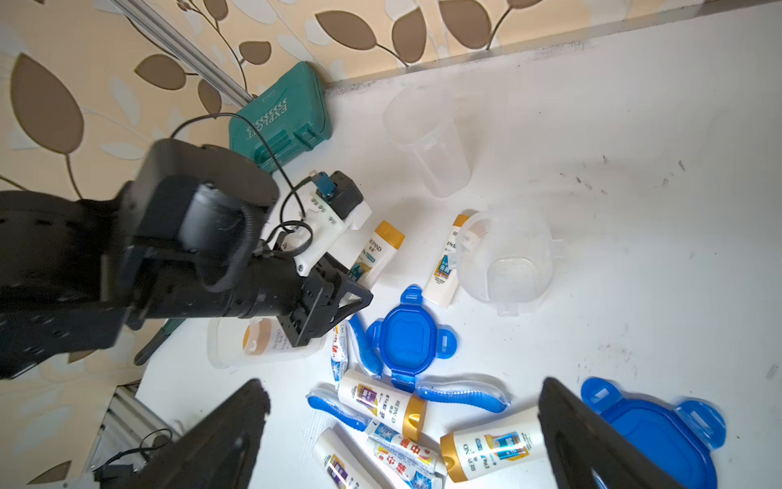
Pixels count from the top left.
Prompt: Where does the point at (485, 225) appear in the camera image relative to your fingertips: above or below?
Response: above

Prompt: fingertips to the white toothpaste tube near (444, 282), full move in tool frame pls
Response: right by 60 millimetres, then down by 126 millimetres, then forward by 244 millimetres

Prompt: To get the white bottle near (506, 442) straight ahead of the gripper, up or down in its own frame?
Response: down

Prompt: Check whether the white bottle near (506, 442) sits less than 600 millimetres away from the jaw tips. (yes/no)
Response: yes

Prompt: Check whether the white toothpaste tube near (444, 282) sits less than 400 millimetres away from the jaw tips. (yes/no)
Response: yes

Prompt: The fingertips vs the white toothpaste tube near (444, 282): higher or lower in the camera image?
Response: lower

